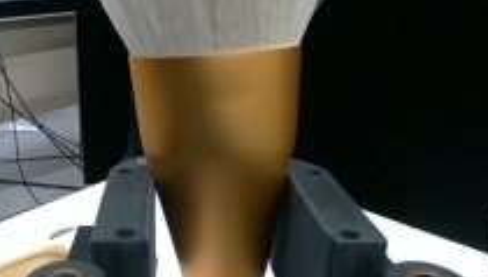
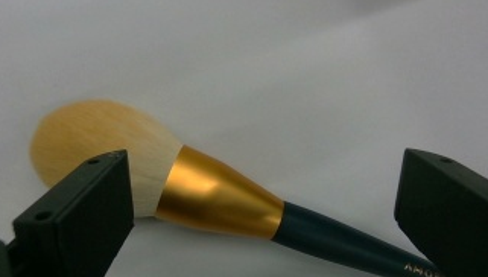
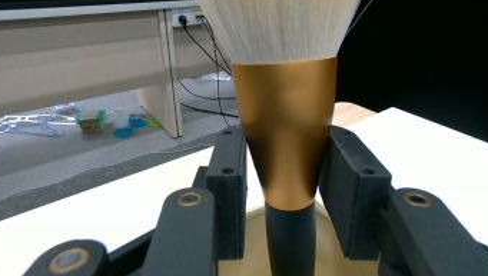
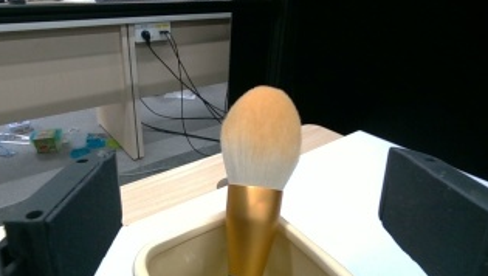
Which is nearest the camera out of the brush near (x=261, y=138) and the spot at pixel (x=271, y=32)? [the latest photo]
The brush near (x=261, y=138), by the look of it.
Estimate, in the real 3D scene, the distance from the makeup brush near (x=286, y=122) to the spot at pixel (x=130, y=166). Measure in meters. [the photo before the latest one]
Just about 1.56 meters.
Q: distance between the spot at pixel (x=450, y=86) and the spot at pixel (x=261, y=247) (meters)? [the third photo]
Just about 1.00 meters.
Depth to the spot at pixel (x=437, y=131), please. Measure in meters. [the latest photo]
Approximately 0.99 meters.
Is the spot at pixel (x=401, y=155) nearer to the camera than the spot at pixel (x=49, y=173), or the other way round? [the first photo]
Going with the spot at pixel (x=401, y=155).
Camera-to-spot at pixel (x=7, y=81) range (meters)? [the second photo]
Close to 0.14 meters.
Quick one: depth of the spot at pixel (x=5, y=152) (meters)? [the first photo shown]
Roughly 2.20 meters.
